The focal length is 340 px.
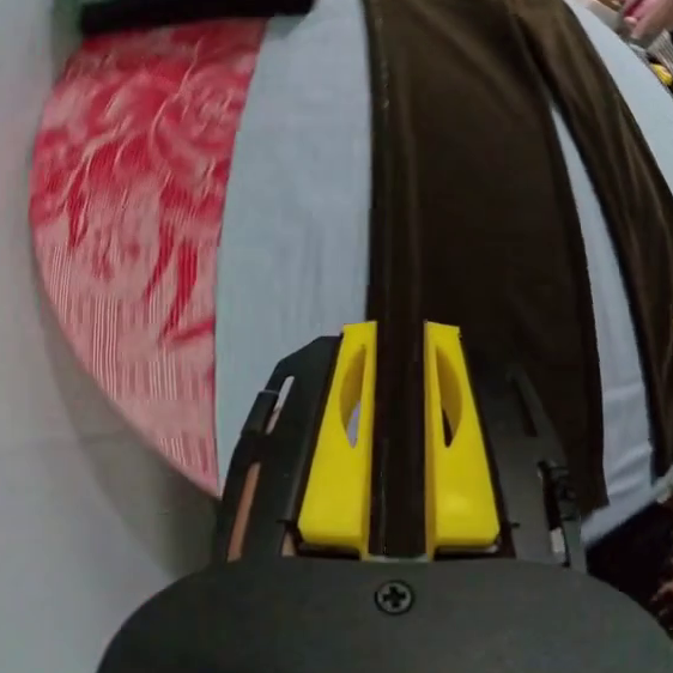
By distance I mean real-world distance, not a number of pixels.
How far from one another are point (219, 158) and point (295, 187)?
86mm

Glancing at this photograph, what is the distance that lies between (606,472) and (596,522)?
2.51 inches

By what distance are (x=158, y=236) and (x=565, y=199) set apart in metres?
0.460

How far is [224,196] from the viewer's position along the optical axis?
0.299 meters

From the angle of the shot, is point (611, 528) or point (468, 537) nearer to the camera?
point (468, 537)

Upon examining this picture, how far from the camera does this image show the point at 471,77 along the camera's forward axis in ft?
1.178

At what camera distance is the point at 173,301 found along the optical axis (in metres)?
0.279

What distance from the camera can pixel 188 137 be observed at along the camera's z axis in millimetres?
306

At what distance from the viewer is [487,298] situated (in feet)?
0.998

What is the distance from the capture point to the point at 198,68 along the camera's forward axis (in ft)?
1.058

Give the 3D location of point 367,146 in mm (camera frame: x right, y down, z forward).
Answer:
(26, -198, 321)

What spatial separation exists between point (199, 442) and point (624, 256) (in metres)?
0.537

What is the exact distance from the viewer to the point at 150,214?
288 millimetres

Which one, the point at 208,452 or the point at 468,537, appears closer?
the point at 468,537

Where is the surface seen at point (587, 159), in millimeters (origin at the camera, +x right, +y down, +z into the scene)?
(355, -263, 361)

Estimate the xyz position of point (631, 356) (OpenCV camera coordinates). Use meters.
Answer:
(0.368, 0.026, 0.318)

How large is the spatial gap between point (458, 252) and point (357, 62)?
0.927ft

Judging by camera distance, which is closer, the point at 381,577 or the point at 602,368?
the point at 381,577

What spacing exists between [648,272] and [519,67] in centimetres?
37.5

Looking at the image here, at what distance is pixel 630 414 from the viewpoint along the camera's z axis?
0.304 metres

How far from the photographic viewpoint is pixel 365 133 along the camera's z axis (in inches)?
12.77
